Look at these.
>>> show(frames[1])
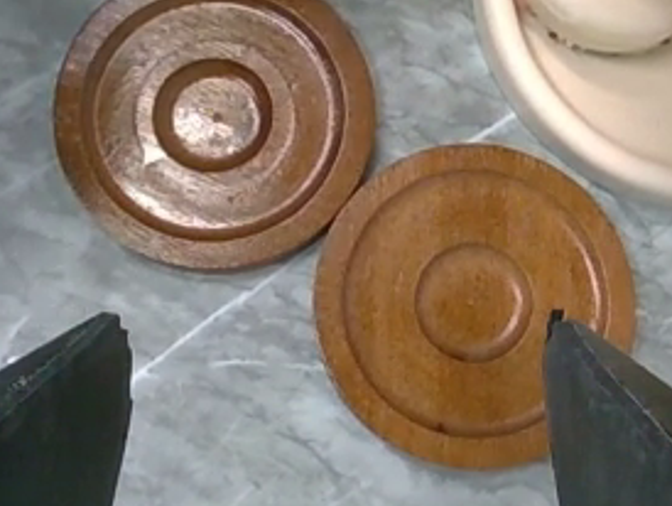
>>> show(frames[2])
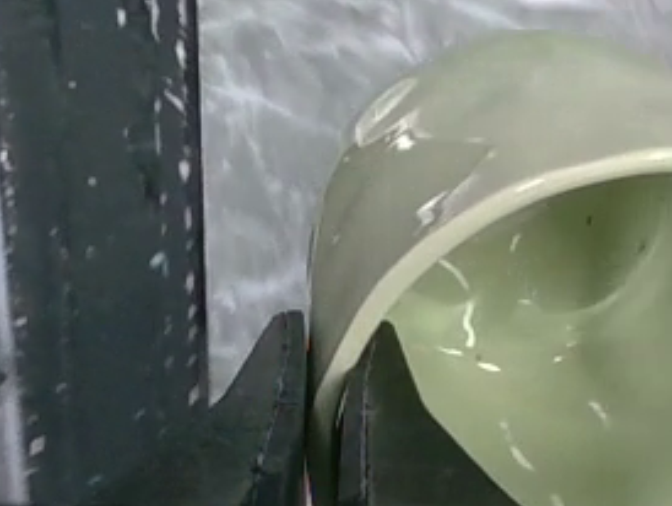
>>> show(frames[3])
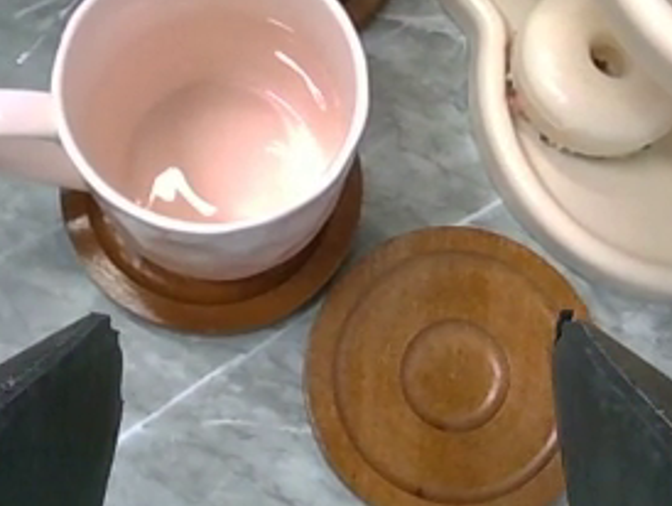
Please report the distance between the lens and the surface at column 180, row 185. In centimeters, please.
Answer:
35.0 centimetres
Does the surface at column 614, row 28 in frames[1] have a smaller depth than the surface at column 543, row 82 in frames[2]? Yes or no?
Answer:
no
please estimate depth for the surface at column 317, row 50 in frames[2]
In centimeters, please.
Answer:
31.4 centimetres
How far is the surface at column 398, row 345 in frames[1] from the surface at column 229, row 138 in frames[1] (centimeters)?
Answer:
9.1 centimetres
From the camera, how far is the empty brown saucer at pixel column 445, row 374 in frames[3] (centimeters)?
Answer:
35.1 centimetres
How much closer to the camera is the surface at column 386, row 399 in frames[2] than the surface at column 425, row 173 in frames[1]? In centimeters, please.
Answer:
22.4 centimetres
